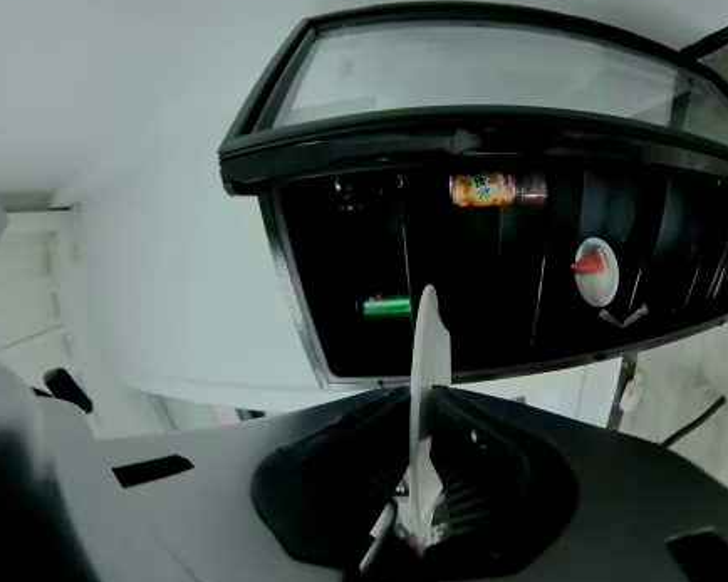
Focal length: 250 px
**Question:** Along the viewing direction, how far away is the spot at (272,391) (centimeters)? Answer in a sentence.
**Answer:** Measured from the camera, the spot at (272,391) is 92 cm away.

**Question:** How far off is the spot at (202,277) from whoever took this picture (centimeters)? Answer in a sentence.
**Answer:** Looking through the camera, the spot at (202,277) is about 82 cm away.

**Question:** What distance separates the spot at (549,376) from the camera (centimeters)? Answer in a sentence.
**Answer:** The distance from the camera to the spot at (549,376) is 70 cm.

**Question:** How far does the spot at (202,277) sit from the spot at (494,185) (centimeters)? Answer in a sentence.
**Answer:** The vector from the spot at (494,185) to the spot at (202,277) has a length of 90 cm.

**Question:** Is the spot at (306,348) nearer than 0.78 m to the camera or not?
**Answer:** yes

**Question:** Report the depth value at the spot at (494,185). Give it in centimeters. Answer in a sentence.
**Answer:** Measured from the camera, the spot at (494,185) is 36 cm away.

